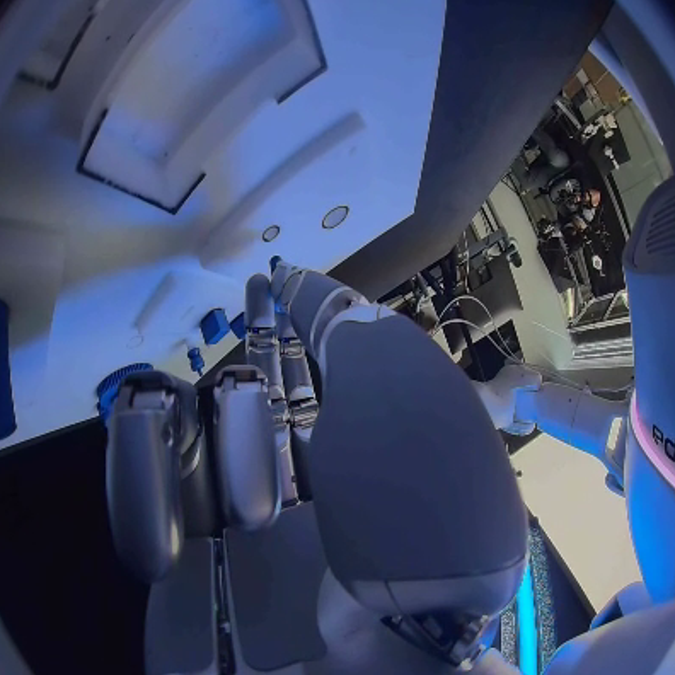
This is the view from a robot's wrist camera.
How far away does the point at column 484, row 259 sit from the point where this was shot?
About 1376 mm.

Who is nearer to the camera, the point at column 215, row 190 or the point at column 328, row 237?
The point at column 215, row 190.

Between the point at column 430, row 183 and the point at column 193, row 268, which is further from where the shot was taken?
The point at column 430, row 183.

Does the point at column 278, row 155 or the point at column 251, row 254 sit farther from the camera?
The point at column 251, row 254.

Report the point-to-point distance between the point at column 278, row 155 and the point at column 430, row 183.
About 179 mm.

